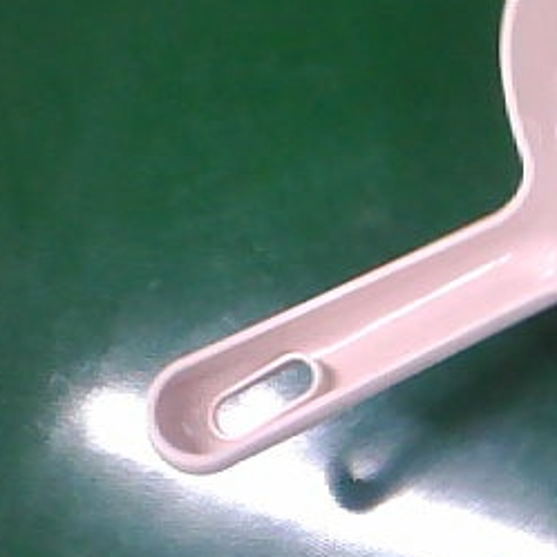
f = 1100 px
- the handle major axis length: 12.0 cm
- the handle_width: 2.9 cm
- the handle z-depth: 29.6 cm
